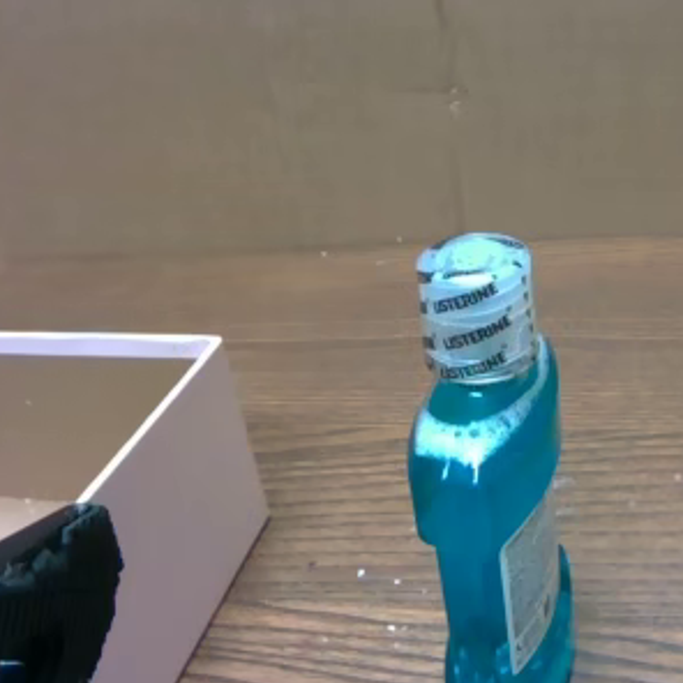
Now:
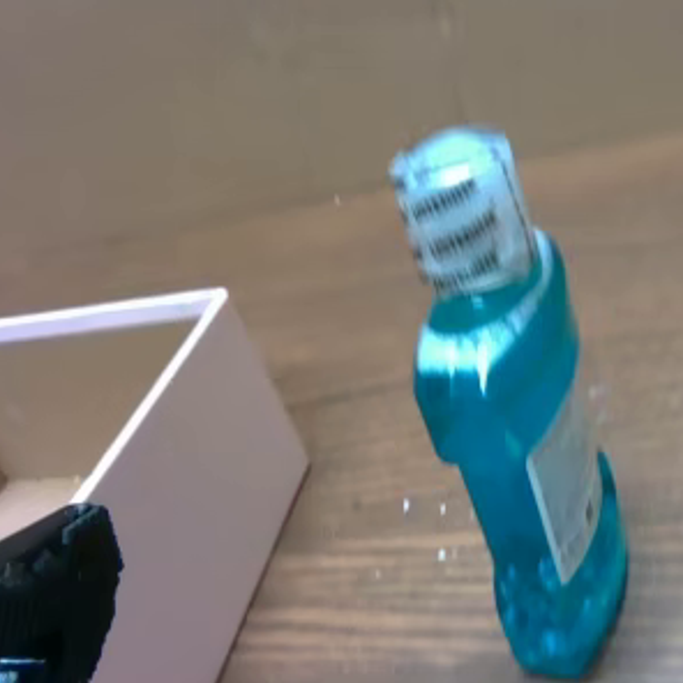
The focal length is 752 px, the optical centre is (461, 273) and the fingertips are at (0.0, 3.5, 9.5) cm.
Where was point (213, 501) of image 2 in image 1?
[176, 544]
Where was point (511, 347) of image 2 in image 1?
[504, 442]
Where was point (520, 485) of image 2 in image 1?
[490, 572]
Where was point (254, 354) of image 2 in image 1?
[236, 402]
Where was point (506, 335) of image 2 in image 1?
[501, 430]
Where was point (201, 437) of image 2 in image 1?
[178, 479]
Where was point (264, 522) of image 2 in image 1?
[219, 570]
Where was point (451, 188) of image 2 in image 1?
[472, 290]
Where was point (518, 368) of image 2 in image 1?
[506, 461]
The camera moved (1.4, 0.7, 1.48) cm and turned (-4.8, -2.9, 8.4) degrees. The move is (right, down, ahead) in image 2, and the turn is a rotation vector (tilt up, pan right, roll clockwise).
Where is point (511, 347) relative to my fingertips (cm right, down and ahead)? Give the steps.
In image 1: (504, 442)
Lens distortion: small
With the camera's turn undone = (504, 442) rotated by (4.8, 2.9, -8.4) degrees = (561, 367)
Shift in x = 561 - 511 = 50 px
Pixels from centre = 561 - 461 = 100 px
Depth = (focal length * move right - pixels from centre * move ahead) / shift = (752 * 1.4 - 100 * 1.48) / 50 = (1052.8 - 148) / 50 = 904.8 / 50 = 18.1 cm
Right of the camera = (x - centre x) * depth / focal length = (511 - 461) * 18.1 / 752 = 1.2 cm
Down from the camera = (y - centre y) * depth / focal length = (347 - 273) * 18.1 / 752 = 1.8 cm
From the fingertips = (right, down, depth) - fingertips = (1.2, 1.8, 18.1) - (0.0, 3.5, 9.5) = (1.2, -1.7, 8.6) cm
Between the fingers? no
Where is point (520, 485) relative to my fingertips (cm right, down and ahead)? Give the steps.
In image 1: (490, 572)
Lens distortion: small
With the camera's turn undone = (490, 572) rotated by (4.8, 2.9, -8.4) degrees = (565, 493)
Shift in x = 565 - 520 = 45 px
Pixels from centre = 565 - 461 = 104 px
Depth = (focal length * move right - pixels from centre * move ahead) / shift = (752 * 1.4 - 104 * 1.48) / 45 = (1052.8 - 153.92) / 45 = 898.88 / 45 = 20.0 cm
Right of the camera = (x - centre x) * depth / focal length = (520 - 461) * 20.0 / 752 = 1.6 cm
Down from the camera = (y - centre y) * depth / focal length = (485 - 273) * 20.0 / 752 = 5.6 cm
From the fingertips = (right, down, depth) - fingertips = (1.6, 5.6, 20.0) - (0.0, 3.5, 9.5) = (1.6, 2.1, 10.5) cm
Between the fingers? no
